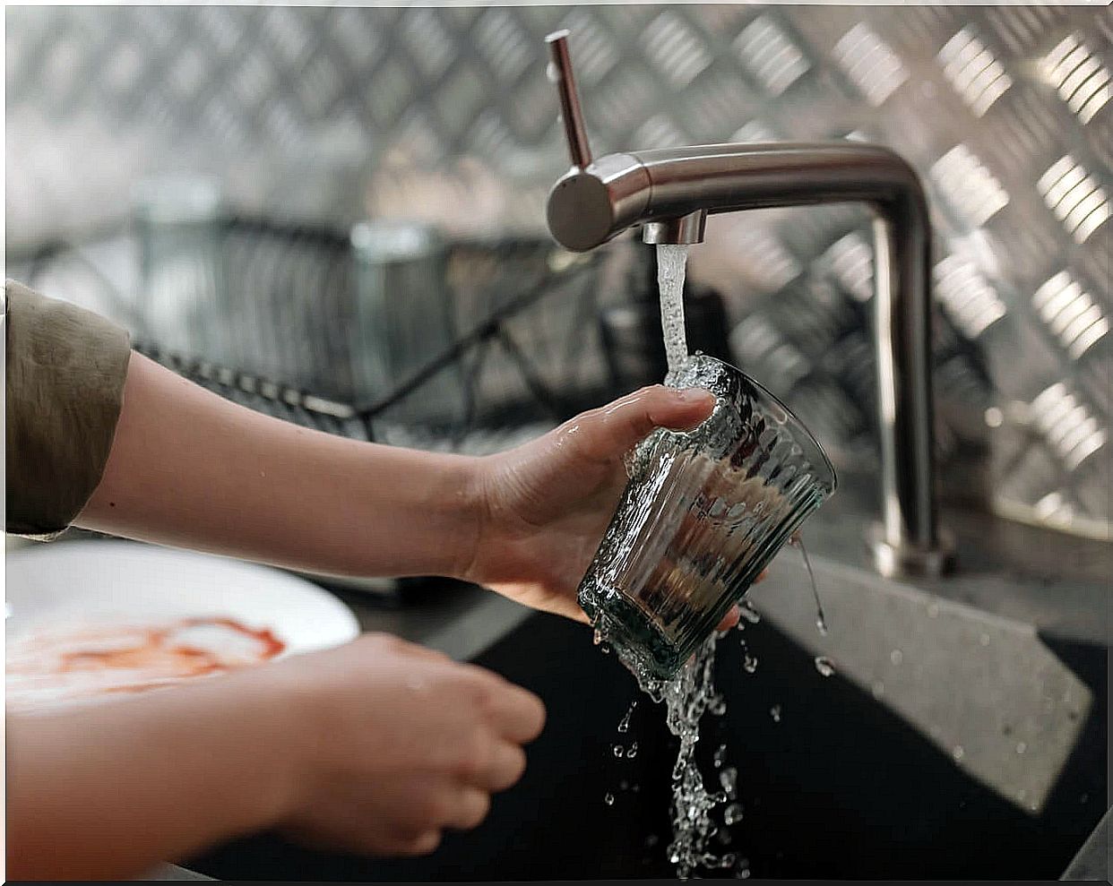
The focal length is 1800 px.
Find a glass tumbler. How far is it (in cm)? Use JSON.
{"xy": [702, 519], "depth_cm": 57.0}
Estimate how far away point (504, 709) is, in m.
0.49
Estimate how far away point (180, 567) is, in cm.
82.1
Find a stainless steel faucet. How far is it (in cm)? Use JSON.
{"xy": [790, 182], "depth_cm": 61.0}
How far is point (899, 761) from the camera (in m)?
0.75
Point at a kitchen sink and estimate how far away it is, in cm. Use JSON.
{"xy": [810, 769], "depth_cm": 73.8}
